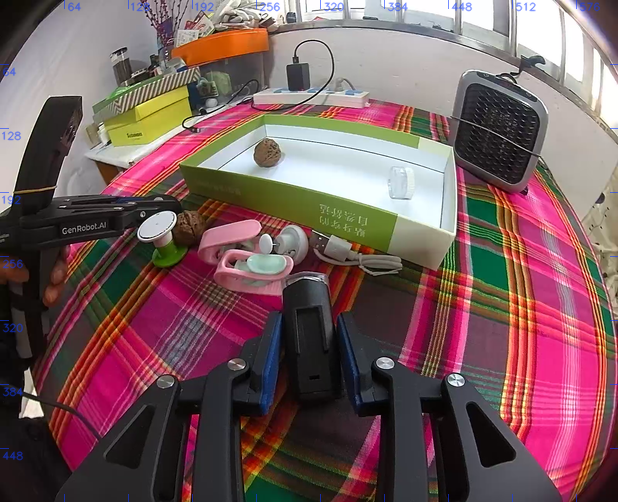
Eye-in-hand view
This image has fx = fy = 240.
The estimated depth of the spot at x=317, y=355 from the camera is 103 mm.
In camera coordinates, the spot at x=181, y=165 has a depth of 196 mm.
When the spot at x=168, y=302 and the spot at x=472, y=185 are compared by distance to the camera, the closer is the spot at x=168, y=302.
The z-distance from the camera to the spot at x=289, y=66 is 381 mm.
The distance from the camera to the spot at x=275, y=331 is 102 mm.
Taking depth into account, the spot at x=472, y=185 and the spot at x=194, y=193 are 302 mm apart.
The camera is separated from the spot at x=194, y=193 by 221 mm.
